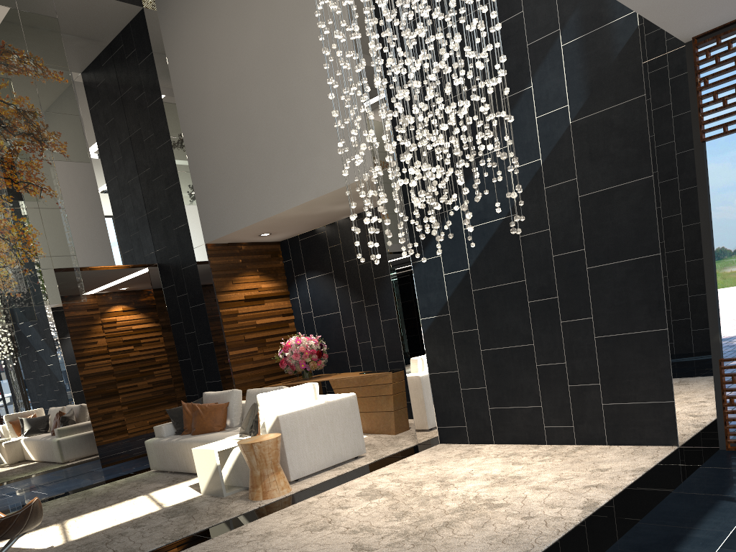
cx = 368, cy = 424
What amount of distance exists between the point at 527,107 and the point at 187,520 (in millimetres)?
4363

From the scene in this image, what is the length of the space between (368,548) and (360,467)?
230cm

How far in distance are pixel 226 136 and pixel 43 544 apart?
5.28 m

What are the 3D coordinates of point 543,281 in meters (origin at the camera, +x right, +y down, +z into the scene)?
(1.48, -1.22, 5.26)

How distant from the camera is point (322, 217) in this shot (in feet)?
26.3

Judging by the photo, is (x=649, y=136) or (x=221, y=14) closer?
(x=649, y=136)

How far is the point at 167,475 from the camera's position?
24.0 feet

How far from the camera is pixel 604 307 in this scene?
496 centimetres

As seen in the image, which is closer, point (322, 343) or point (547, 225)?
point (547, 225)

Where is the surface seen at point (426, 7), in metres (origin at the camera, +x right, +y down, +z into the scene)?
(0.40, -2.86, 4.25)

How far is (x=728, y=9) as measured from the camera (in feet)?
12.2

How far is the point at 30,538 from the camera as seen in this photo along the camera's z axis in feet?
17.8

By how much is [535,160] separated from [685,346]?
75.3 inches

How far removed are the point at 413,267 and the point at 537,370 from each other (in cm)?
165

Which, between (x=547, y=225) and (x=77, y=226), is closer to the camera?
(x=547, y=225)

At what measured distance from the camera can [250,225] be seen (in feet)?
25.4

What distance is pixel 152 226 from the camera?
9.27 metres

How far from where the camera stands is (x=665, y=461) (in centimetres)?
451

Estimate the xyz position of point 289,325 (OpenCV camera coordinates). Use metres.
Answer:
(-1.20, -1.52, 9.48)

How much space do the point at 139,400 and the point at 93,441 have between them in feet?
12.0

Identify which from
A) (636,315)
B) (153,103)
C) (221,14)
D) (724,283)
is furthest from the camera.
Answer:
(153,103)

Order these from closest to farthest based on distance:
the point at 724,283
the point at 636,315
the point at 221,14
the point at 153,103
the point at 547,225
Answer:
1. the point at 724,283
2. the point at 636,315
3. the point at 547,225
4. the point at 221,14
5. the point at 153,103

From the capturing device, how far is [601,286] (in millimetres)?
4930
